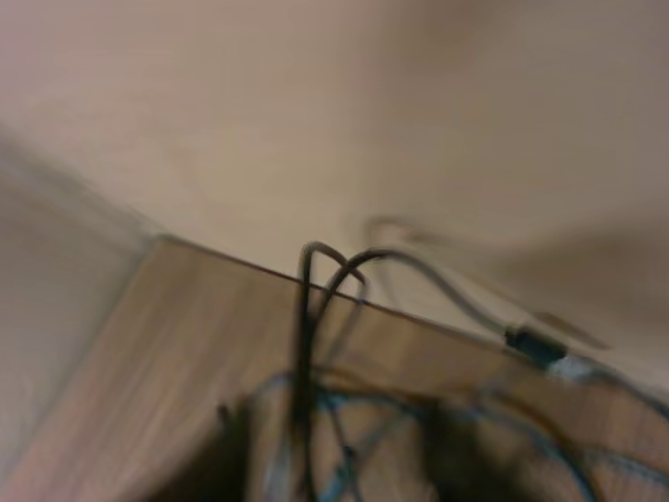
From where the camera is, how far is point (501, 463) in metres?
0.23

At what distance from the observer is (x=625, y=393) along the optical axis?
0.21 m

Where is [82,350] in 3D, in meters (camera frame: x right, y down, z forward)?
(-0.284, 0.113, 0.515)

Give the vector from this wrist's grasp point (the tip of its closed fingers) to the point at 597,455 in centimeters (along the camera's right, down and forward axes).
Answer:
(12.0, 6.0, 11.0)

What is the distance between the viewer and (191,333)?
419 millimetres

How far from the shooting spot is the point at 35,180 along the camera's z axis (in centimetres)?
46.6

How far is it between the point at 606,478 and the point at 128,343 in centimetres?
42.9

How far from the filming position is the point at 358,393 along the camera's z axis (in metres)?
0.29

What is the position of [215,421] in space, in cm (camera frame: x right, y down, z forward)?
(-9.1, 13.1, 34.8)

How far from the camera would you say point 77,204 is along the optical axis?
0.50 meters

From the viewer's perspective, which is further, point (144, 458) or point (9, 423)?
point (9, 423)

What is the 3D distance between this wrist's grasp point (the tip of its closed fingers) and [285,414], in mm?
237

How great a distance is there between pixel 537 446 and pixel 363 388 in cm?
10.9

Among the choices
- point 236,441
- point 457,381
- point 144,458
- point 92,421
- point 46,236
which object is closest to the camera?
point 236,441

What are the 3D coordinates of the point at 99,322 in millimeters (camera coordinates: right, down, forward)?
(-270, 83, 524)

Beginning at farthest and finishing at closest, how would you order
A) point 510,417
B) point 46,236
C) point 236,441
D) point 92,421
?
point 46,236
point 92,421
point 510,417
point 236,441

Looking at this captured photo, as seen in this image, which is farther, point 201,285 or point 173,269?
point 173,269

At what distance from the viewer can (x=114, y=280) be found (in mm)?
541

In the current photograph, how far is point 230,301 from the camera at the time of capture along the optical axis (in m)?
0.41

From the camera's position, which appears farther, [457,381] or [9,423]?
[9,423]

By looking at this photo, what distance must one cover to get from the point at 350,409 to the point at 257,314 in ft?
0.42

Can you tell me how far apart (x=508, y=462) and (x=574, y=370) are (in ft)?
0.19

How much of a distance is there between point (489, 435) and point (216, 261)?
1.013ft

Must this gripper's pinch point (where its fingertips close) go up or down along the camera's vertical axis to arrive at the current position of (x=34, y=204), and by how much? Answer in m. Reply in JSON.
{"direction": "up", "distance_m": 0.083}

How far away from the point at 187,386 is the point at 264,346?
84 mm

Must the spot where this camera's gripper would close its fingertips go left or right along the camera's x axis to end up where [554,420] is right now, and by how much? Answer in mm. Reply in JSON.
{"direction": "right", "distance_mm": 108}

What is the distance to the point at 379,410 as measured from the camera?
0.28 meters
